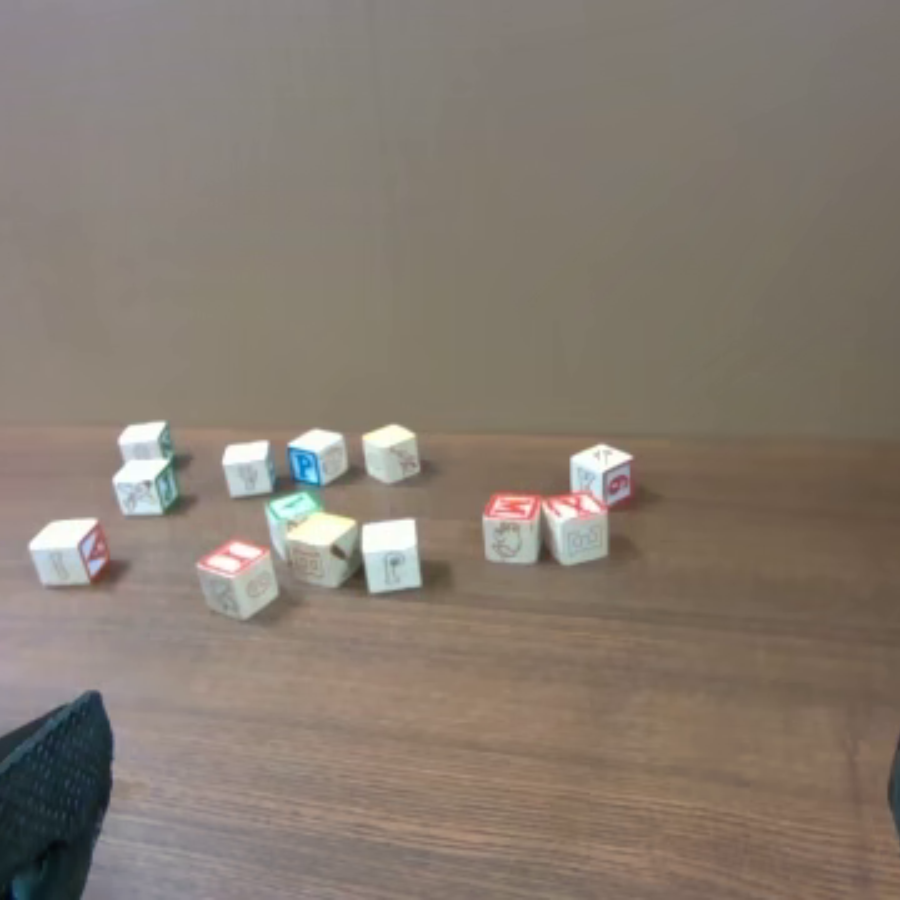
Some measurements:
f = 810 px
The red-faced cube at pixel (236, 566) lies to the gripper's left.
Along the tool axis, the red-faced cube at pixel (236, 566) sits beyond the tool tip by 30.1 cm.
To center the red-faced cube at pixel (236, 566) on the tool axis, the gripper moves 14.7 cm to the left and 17.0 cm down.
